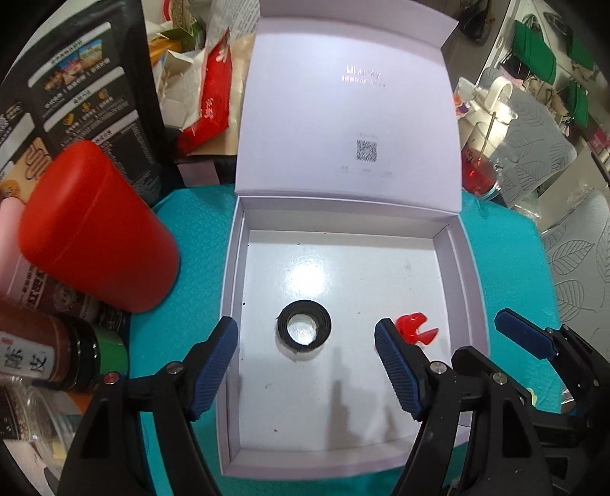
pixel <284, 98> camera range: 17.2 cm
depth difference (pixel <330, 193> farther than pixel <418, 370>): 11.9 cm
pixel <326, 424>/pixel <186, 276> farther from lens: pixel <186, 276>
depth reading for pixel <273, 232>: 23.5 cm
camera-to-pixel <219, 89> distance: 17.3 cm
